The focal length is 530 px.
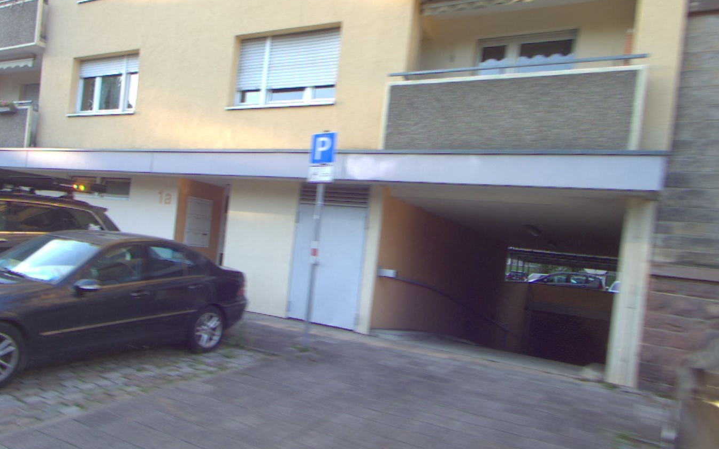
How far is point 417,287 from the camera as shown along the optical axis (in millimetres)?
11109

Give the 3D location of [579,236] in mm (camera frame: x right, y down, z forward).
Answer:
(5191, 307, 13270)

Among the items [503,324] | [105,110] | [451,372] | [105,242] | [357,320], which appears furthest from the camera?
[503,324]

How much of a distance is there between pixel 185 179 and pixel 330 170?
5300mm

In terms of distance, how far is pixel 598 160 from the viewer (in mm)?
7082

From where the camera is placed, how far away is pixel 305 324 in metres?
9.51

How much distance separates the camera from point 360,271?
9.19 metres

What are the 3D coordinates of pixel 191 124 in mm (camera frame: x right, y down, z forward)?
(-3535, -2033, 10954)

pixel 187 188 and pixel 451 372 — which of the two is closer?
pixel 451 372

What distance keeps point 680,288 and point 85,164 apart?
1119 centimetres

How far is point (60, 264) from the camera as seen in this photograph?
5.17 meters

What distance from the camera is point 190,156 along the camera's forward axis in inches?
394

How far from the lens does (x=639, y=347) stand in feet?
24.2

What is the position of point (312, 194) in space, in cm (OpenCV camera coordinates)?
(-89, -54, 972)

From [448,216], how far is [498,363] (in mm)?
4467

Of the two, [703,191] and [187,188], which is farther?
[187,188]

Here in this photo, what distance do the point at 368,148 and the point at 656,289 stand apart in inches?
182

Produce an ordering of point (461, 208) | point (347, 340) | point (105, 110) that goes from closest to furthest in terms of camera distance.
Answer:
point (347, 340)
point (461, 208)
point (105, 110)

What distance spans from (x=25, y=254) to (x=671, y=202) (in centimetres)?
792

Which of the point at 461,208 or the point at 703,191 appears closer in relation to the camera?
the point at 703,191

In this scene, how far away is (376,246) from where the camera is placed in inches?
359

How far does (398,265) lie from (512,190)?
2.71m

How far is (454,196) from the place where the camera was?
8.96 meters
